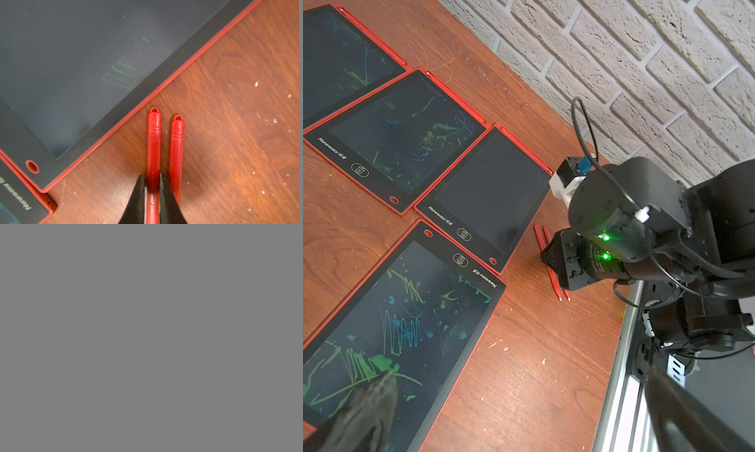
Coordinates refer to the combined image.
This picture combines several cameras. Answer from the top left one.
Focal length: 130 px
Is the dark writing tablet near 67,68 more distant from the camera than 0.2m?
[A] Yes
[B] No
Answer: B
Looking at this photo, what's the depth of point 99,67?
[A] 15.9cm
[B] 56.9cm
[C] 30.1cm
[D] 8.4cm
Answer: D
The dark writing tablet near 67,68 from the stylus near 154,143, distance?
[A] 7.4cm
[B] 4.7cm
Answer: A
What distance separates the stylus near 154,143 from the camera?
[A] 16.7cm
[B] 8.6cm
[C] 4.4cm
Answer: B
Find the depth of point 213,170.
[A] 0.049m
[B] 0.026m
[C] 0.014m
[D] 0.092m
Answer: D
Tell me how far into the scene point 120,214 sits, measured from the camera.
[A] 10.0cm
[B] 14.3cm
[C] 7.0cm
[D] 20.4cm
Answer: A
